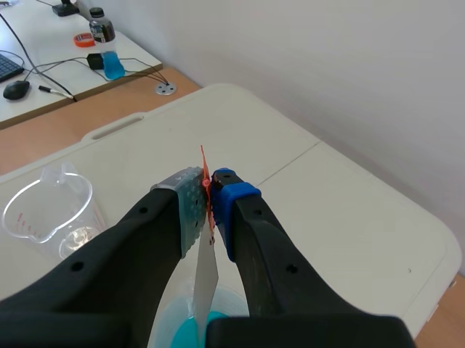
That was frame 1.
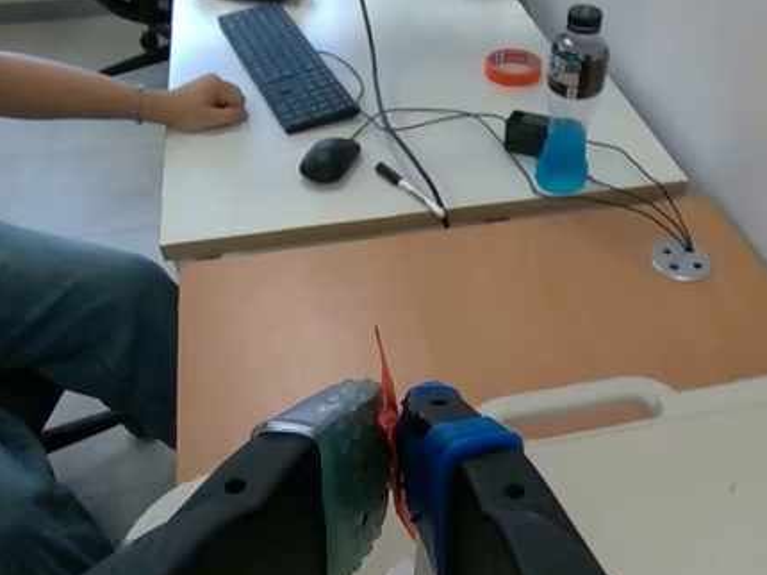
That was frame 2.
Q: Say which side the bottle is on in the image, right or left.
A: right
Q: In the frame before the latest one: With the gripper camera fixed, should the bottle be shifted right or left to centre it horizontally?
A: right
